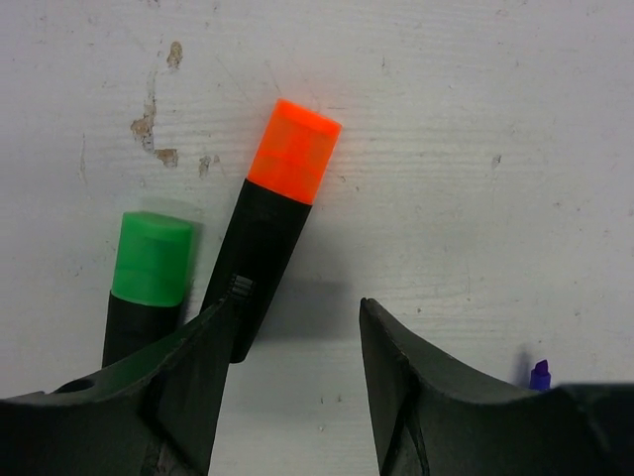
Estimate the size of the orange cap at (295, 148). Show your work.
Real span ~ 3.2 cm
Edge pixels: (278, 192), (310, 111)
Apparent span = sqrt((310 - 278)**2 + (192 - 111)**2) = 87 px
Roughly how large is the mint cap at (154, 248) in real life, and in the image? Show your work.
Real span ~ 3.4 cm
Edge pixels: (146, 305), (160, 216)
Apparent span = sqrt((160 - 146)**2 + (305 - 216)**2) = 90 px
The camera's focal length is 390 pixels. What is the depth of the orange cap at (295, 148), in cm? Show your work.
Depth = focal length * real span / apparent span = 390 * 3.2 / 87 = 14.3 cm
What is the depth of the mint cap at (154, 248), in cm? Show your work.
Depth = focal length * real span / apparent span = 390 * 3.4 / 90 = 14.7 cm
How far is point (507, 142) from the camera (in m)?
0.160
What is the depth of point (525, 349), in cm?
17.9
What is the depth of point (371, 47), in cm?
15.0
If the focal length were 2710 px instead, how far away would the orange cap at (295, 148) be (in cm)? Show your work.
Depth = focal length * real span / apparent span = 2710 * 3.2 / 87 = 99.7 cm
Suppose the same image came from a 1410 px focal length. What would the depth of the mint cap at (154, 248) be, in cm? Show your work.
Depth = focal length * real span / apparent span = 1410 * 3.4 / 90 = 53.3 cm
